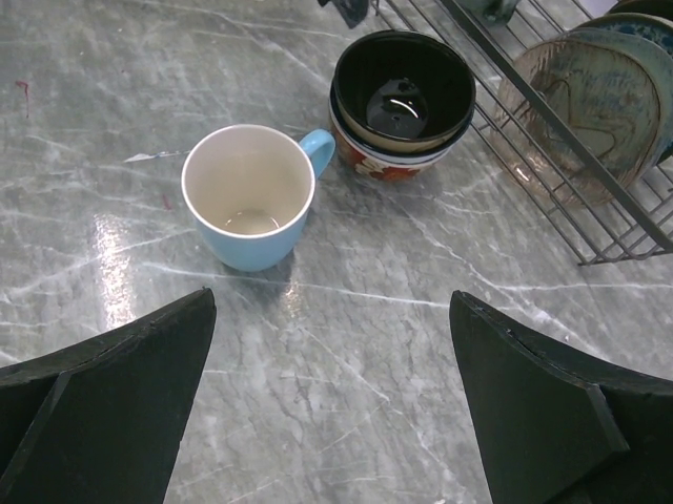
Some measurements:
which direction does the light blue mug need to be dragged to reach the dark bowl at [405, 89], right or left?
right
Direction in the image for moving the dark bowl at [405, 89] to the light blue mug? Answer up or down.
down
